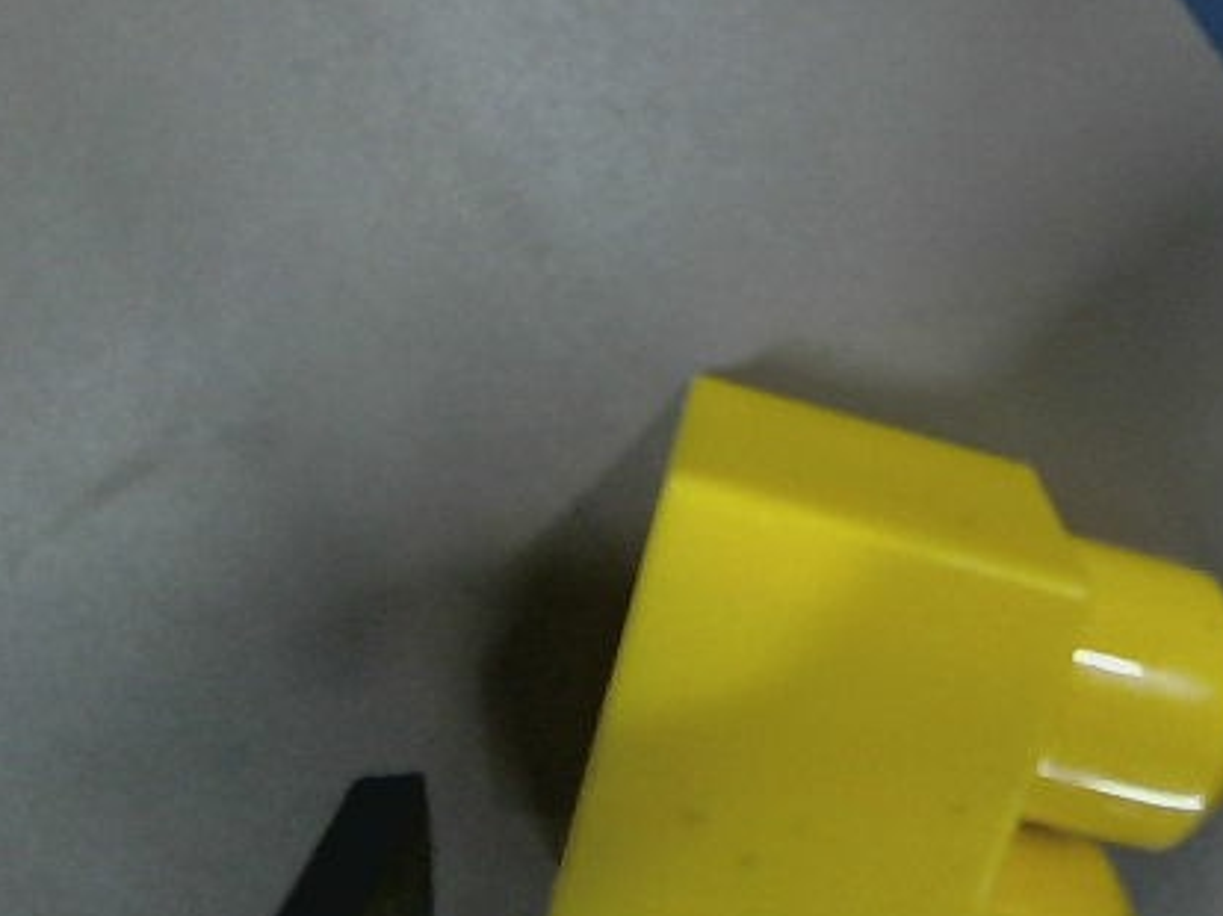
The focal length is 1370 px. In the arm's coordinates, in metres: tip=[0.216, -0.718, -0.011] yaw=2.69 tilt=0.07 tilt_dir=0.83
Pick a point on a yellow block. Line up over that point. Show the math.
Yellow block: pixel (858, 740)
Going straight down, the gripper lands at: (855, 795)
Offset right in the image ≈ -0.001 m
Offset up in the image ≈ 0.027 m
Image right, in the arm's axes = (cos(yaw), sin(yaw)) = (cos(2.69), sin(2.69)) = (-0.900, 0.436)
Image up, in the arm's axes = (-sin(yaw), cos(yaw)) = (-0.436, -0.900)
Move = offset right × image right + offset up × image up = -0.001 × (-0.900, 0.436) + 0.027 × (-0.436, -0.900) = (-0.011, -0.025) m
Target = tip + move = (0.216, -0.718) + (-0.011, -0.025) = (0.205, -0.743) m
Distance to move = √((-0.011)² + (-0.025)²) = 0.027 m
Lined up to begin with (within 0.02 m)? 0.027 ≥ 0.02, so no
